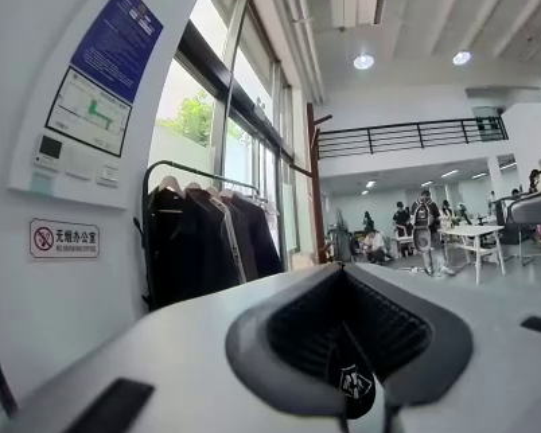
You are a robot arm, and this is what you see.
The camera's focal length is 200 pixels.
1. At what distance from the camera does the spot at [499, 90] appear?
8.9 feet
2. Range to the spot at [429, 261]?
9.3 feet
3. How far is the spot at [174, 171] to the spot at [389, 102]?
18.2 feet
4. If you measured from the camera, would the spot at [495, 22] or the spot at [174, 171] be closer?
The spot at [174, 171]
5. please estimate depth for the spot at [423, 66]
11.9 feet
